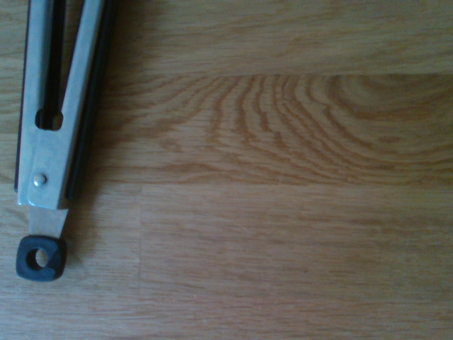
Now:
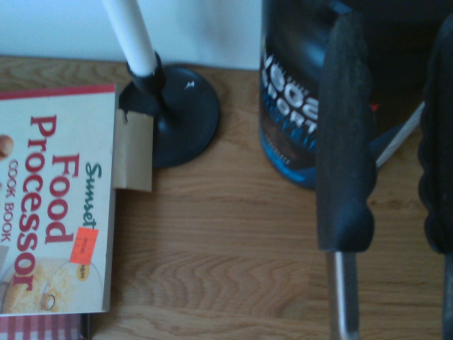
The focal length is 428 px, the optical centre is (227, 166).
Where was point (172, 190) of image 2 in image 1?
out of view
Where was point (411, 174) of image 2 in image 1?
out of view
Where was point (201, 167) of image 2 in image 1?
out of view
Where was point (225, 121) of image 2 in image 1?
out of view
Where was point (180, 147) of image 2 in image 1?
out of view
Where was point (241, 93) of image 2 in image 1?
out of view
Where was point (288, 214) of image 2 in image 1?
out of view
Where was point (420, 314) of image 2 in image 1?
out of view
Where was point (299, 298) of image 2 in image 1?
out of view
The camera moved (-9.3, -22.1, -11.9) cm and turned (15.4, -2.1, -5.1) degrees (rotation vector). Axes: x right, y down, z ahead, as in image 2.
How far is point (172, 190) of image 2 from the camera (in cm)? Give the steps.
In image 1: out of view, so can't triangulate
Depth ≈ 39.0 cm
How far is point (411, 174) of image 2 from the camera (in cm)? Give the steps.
In image 1: out of view, so can't triangulate
Depth ≈ 38.9 cm
